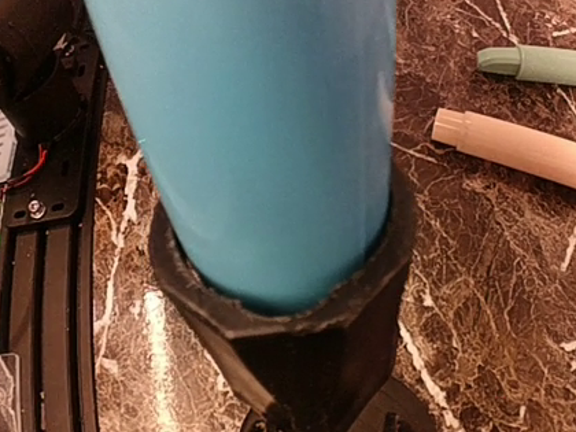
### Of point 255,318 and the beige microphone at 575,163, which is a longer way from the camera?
beige microphone at 575,163

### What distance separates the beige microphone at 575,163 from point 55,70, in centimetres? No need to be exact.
39

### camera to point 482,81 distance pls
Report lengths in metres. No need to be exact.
0.37

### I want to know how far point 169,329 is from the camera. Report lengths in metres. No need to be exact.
0.29

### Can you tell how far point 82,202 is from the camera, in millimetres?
332

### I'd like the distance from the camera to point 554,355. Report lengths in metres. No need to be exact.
0.26

